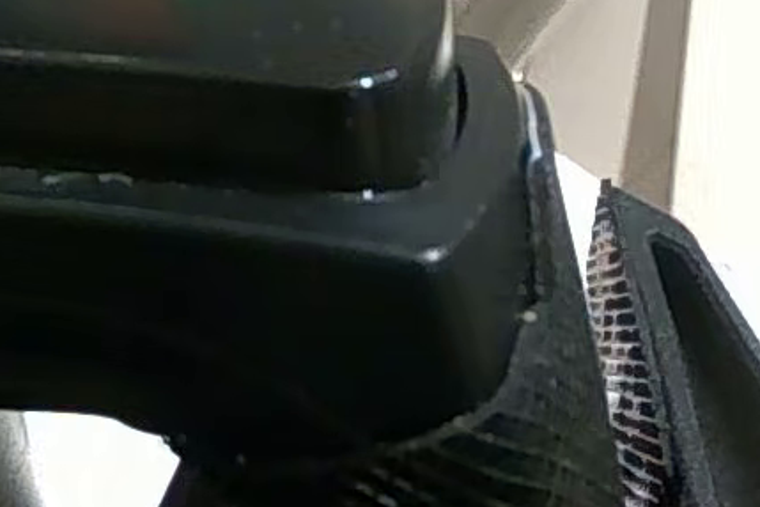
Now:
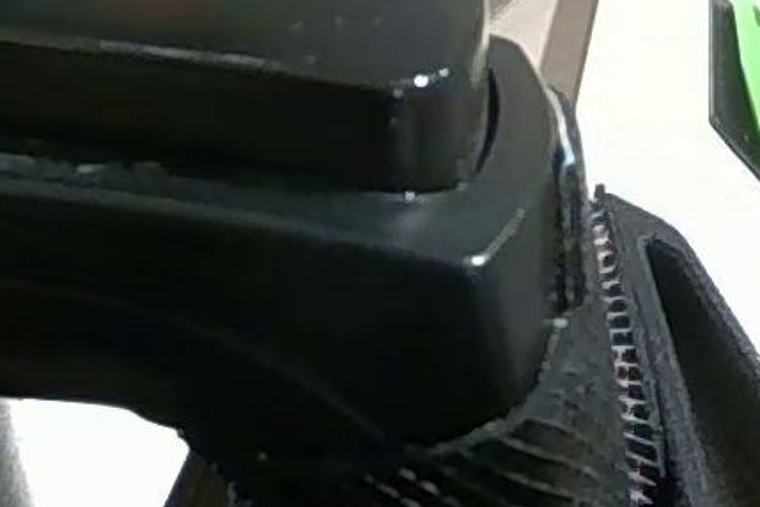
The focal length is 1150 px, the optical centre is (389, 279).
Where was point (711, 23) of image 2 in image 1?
out of view
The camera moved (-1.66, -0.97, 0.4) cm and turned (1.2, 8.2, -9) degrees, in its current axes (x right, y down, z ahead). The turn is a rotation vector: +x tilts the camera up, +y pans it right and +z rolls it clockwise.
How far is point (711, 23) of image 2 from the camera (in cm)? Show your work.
In image 1: out of view, so can't triangulate
Estimated depth ~ 102.4 cm
